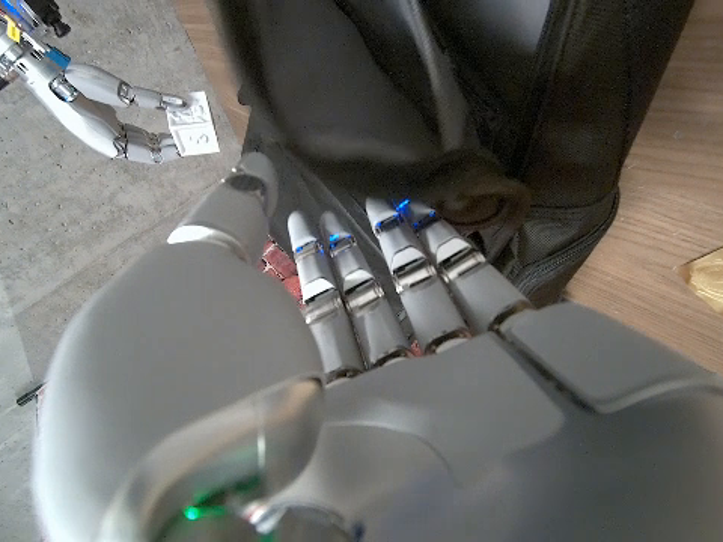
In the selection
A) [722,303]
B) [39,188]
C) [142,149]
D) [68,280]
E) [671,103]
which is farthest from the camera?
[68,280]

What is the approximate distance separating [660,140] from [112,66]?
3.495ft

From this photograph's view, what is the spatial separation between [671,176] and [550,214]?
0.105 meters

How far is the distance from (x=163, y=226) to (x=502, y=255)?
0.984 metres

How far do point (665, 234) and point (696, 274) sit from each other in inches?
1.44

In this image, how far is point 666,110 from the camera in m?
0.230

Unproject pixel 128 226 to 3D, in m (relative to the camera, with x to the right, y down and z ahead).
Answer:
(-0.644, -0.112, 0.903)

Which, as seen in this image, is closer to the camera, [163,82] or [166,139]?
[166,139]

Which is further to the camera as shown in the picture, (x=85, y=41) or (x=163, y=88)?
(x=163, y=88)

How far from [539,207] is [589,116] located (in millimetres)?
54

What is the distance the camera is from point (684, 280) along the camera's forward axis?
0.279 m

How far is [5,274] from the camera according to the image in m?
0.774

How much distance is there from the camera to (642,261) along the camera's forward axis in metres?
0.299

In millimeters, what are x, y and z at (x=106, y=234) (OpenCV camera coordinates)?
(-687, -90, 876)

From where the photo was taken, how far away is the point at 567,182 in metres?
0.206

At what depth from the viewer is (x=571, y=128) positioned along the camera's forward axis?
0.184 meters

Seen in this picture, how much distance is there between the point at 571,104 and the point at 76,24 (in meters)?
1.046

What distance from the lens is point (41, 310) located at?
848 mm

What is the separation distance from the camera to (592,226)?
22.9 cm

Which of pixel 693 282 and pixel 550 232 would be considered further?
pixel 693 282

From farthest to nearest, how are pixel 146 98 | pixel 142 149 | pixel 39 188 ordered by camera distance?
1. pixel 39 188
2. pixel 142 149
3. pixel 146 98

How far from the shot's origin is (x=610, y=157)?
19.4 centimetres

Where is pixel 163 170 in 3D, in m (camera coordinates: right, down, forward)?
(-0.545, -0.251, 0.905)
